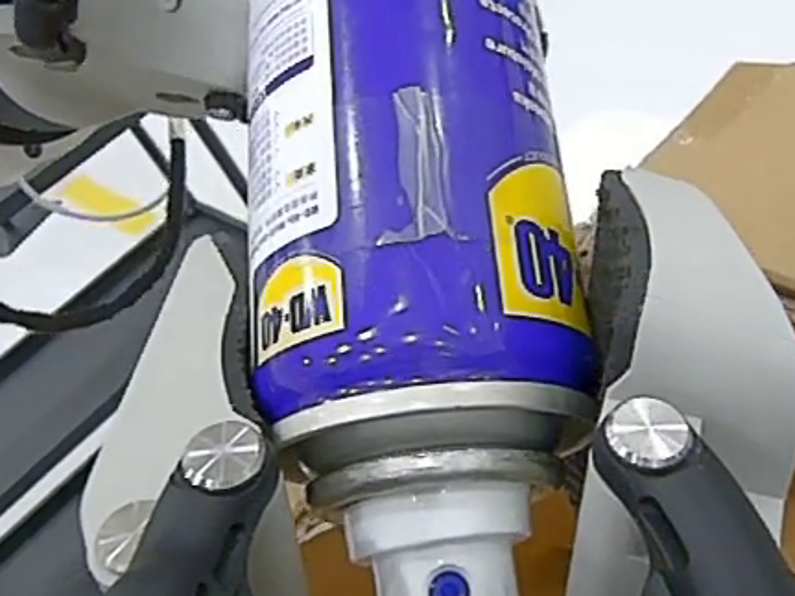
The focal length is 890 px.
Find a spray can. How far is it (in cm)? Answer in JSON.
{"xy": [425, 360], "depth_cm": 9.5}
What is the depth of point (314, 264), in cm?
9.9
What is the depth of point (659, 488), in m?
0.084
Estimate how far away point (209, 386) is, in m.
0.100
